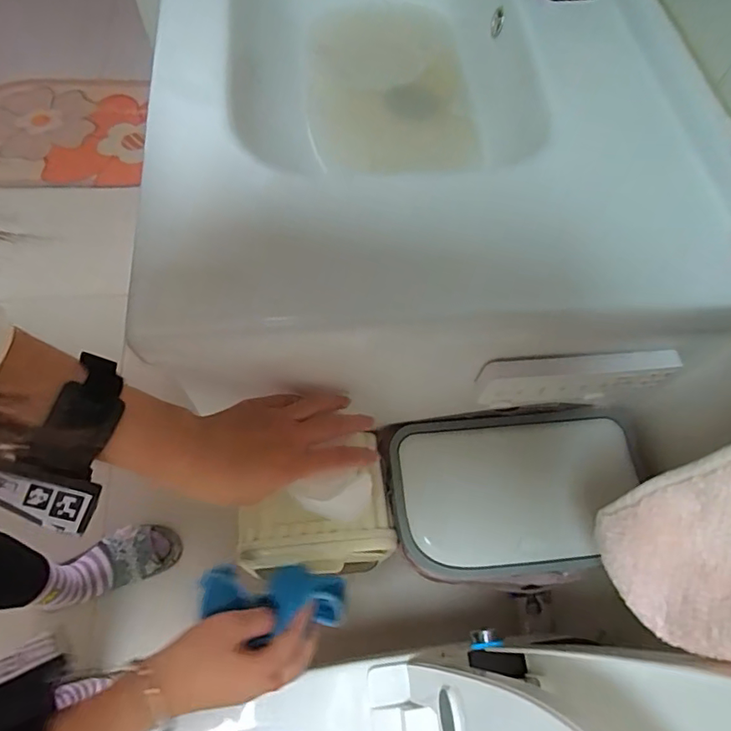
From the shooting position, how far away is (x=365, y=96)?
0.633 meters

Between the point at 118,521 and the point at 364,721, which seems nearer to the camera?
the point at 364,721

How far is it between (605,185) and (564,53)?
0.152m

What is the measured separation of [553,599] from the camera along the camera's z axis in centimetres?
85.1

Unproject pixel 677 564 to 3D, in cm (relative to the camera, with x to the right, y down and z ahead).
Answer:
(18.0, 11.4, 30.2)

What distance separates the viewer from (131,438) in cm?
32.9

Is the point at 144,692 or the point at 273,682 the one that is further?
the point at 273,682

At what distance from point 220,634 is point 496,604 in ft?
2.125

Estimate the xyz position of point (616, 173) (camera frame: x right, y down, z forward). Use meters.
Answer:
(0.235, -0.179, 0.490)

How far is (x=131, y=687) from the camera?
0.346 meters

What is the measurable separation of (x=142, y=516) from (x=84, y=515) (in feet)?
2.625

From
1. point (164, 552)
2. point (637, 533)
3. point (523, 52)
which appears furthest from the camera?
point (164, 552)

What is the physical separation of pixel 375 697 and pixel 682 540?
1.464 feet

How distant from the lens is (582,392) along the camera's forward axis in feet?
1.552

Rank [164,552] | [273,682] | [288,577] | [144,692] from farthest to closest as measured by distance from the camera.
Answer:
[164,552] → [288,577] → [273,682] → [144,692]

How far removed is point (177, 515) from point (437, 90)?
89.0 centimetres

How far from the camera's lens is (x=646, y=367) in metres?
0.443

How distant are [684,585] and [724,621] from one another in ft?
0.110

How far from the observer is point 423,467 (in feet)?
1.793

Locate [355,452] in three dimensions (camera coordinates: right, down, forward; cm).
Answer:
(-0.8, 7.0, 42.2)

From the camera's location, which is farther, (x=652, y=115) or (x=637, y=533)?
(x=652, y=115)

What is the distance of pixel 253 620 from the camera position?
404 mm

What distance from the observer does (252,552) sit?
0.498 meters
